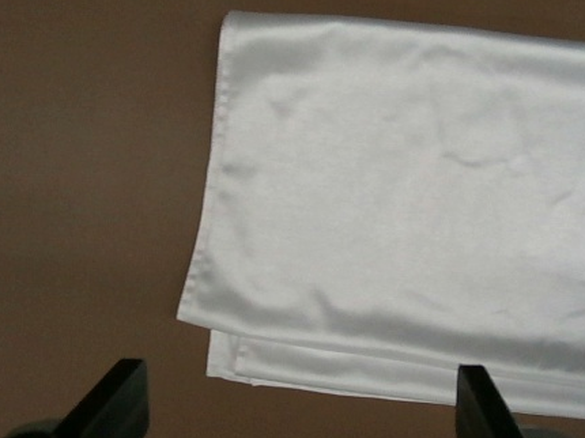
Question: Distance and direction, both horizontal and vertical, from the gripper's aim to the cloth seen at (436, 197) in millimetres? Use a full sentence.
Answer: The alignment correction needed for the cloth in the end effector's frame is 106 mm right and 24 mm up.

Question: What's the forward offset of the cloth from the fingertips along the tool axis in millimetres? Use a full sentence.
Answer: The along-axis distance from the fingertips to the cloth works out to 348 mm.

